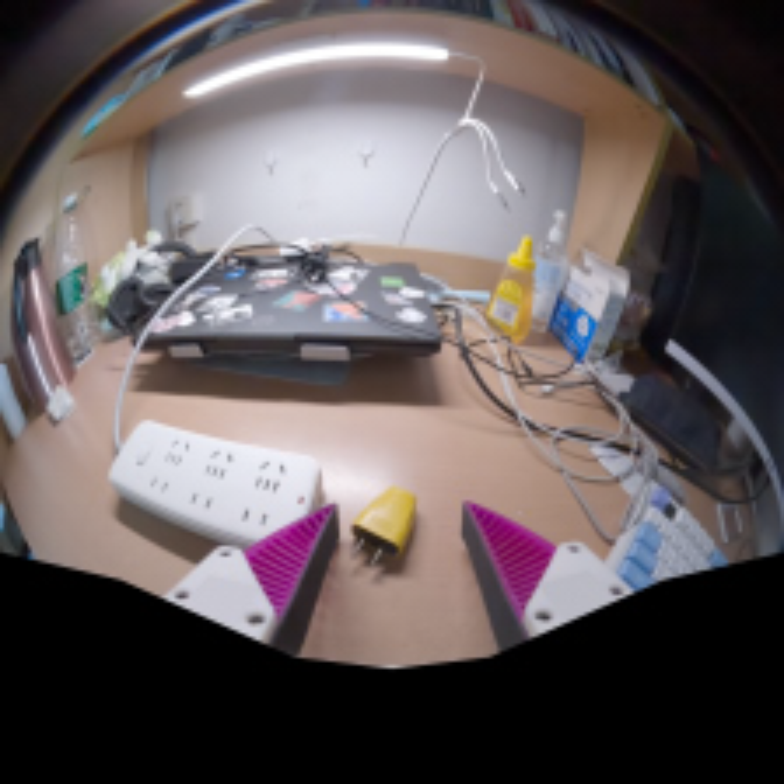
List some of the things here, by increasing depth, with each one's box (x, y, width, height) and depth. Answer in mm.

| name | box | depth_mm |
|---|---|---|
| white power strip | [164, 546, 112, 98] | 71 |
| white power strip | [108, 420, 214, 130] | 168 |
| yellow plug adapter | [354, 486, 62, 78] | 173 |
| black laptop with stickers | [147, 259, 294, 101] | 302 |
| blue and white box | [550, 248, 80, 112] | 363 |
| yellow glue bottle | [486, 234, 50, 109] | 386 |
| clear pump bottle | [532, 210, 38, 122] | 389 |

